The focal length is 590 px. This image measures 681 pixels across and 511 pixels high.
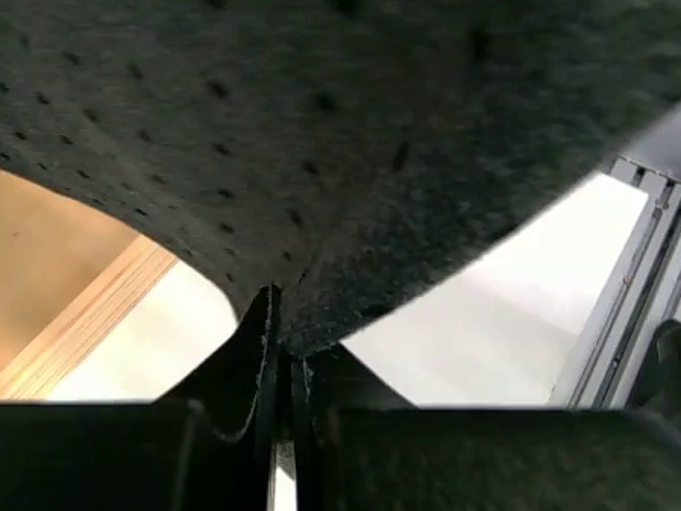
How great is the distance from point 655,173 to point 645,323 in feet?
0.629

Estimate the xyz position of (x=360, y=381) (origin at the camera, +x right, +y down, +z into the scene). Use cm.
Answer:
(0.3, 1.9, 9.0)

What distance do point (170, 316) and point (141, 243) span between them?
0.069 meters

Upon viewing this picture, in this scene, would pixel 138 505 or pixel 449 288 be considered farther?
pixel 449 288

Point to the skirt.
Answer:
(267, 43)

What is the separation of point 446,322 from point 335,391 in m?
0.438

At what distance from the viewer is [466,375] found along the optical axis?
489mm

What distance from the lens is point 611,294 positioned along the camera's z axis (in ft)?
1.754

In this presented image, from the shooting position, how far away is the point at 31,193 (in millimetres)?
563

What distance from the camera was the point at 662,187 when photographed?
0.618m

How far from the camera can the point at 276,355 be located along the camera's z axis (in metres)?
0.101

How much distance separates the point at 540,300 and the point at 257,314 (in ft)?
1.461

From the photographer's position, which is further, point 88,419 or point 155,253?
point 155,253

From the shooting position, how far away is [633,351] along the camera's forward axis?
50.7cm

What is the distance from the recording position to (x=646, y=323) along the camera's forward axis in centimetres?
52.2

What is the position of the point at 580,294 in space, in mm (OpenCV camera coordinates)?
(207, 34, 530)

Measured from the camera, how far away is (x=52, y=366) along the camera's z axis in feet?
1.472

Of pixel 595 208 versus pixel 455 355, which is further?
pixel 595 208
